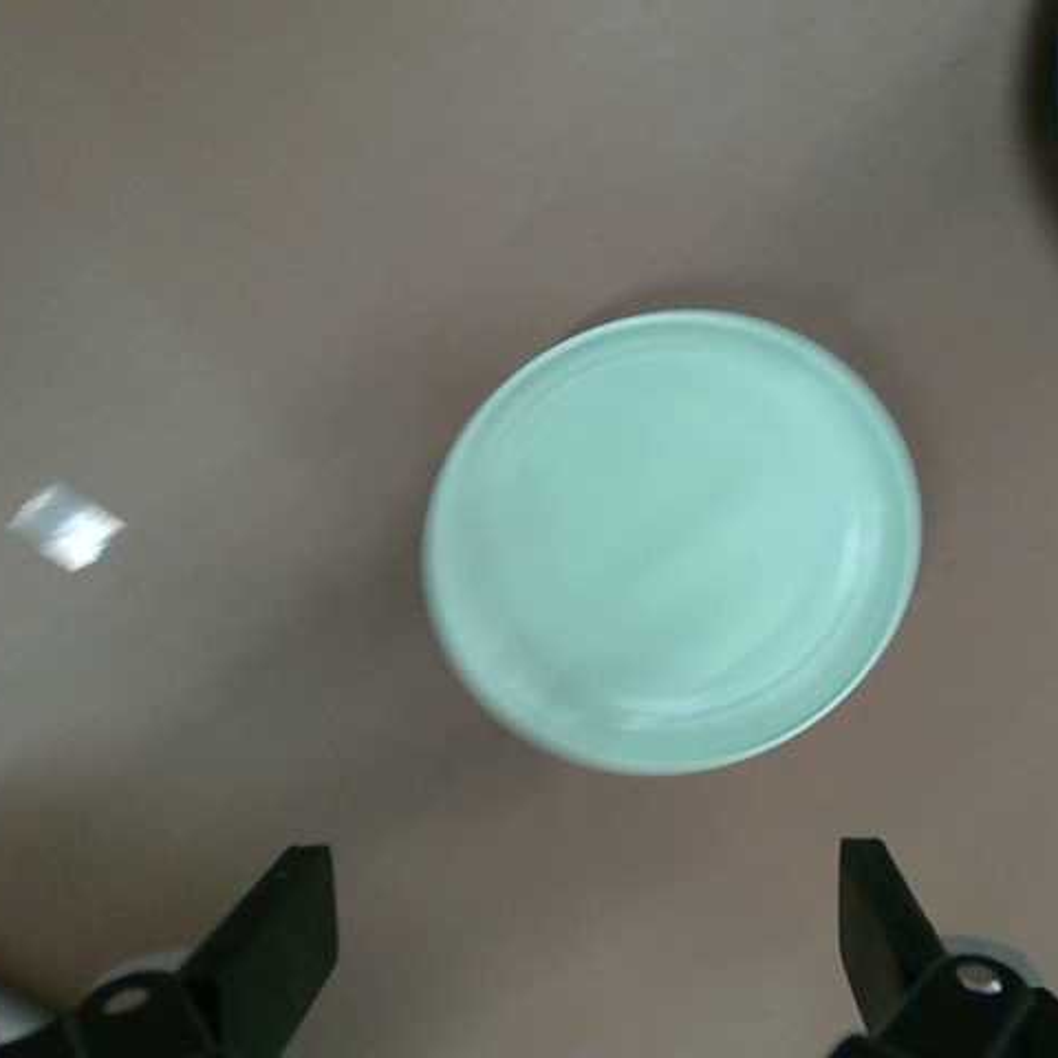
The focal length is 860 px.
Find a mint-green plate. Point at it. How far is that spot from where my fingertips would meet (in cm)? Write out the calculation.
Where the fingertips would meet: pixel (592, 861), depth ≈ 16.4 cm
Mint-green plate: pixel (675, 543), depth ≈ 36.5 cm
Ahead = object depth - fingertip depth = 36.5 - 16.4 = 20.1 cm
Right of the fingertips ≈ 2.3 cm
Down from the fingertips ≈ -6.0 cm
Total distance = sqrt(ahead^2 + right^2 + down^2) = sqrt(20.1^2 + 2.3^2 + (-6.0)^2) = 21.1 cm
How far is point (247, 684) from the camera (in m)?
0.376
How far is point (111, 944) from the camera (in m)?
0.418
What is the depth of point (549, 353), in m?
0.315
